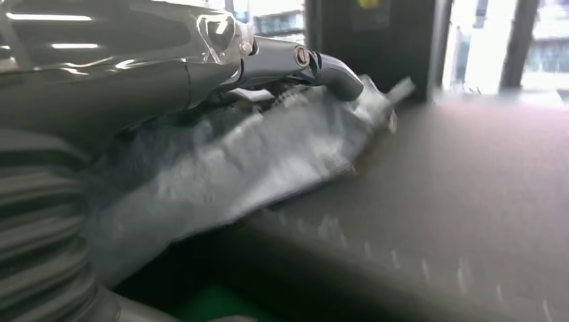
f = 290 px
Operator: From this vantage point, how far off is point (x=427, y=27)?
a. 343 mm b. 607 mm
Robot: a. 343 mm
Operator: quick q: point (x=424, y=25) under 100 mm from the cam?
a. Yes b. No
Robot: b. No
